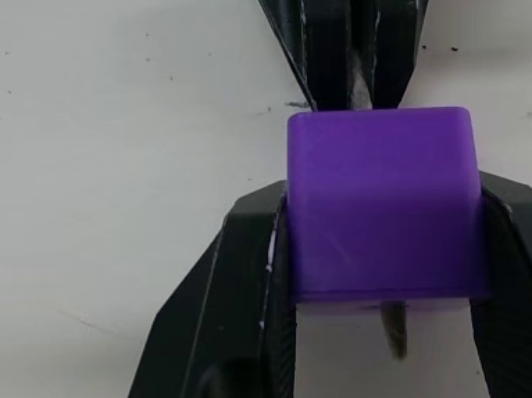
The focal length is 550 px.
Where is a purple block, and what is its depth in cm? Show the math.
Pixel: (382, 219)
Edges: (288, 210), (482, 201)
Size in pixels = sqrt((482 - 288)^2 + (210 - 201)^2) = 194 px
Actual size ≈ 2.9 cm
Depth = focal length * actual size / size in pixels = 550 * 2.9 / 194 = 8.2 cm
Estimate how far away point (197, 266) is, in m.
0.07
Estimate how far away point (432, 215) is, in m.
0.08
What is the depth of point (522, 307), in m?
0.07
